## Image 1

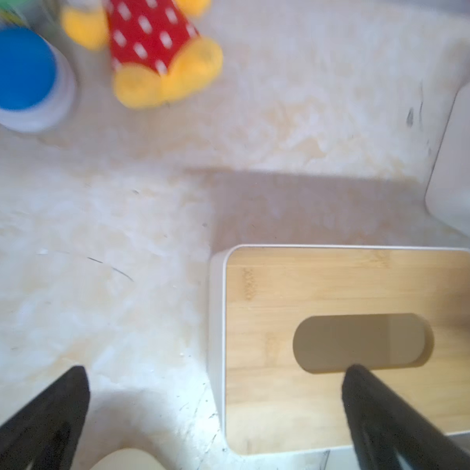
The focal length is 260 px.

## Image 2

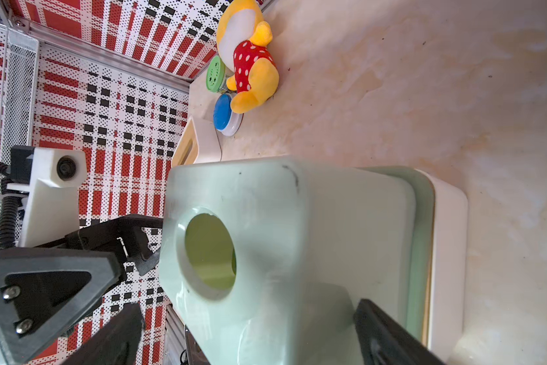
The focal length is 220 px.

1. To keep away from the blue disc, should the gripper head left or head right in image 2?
right
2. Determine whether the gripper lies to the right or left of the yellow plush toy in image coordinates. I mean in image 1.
right
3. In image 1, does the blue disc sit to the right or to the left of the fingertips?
left
